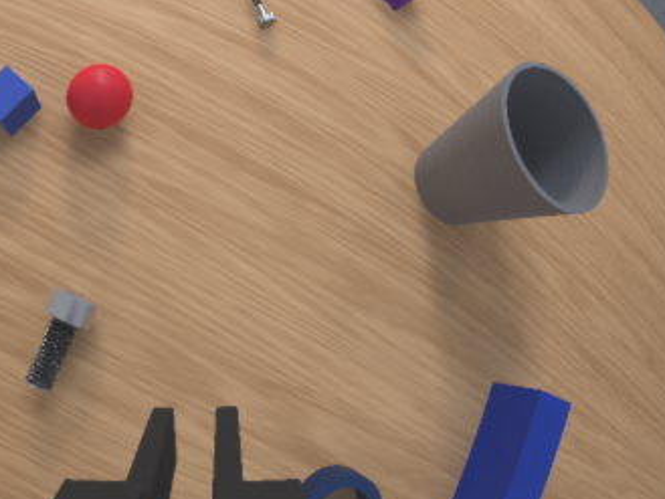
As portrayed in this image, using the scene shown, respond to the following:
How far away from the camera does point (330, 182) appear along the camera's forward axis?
28.7 centimetres

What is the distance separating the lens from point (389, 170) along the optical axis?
0.995ft

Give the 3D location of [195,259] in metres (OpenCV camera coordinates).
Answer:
(-0.072, 0.005, 0.252)

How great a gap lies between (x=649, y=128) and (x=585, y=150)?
274 millimetres

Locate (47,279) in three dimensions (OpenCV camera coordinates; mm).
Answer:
(-145, 13, 222)

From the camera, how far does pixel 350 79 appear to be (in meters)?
0.304

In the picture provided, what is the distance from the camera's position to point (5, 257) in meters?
0.215

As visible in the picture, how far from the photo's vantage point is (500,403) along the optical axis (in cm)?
29.6

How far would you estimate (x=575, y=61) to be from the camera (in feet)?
1.309

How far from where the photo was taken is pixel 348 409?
0.271m

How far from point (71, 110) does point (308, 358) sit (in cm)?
18.3

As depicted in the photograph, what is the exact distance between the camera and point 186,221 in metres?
0.253
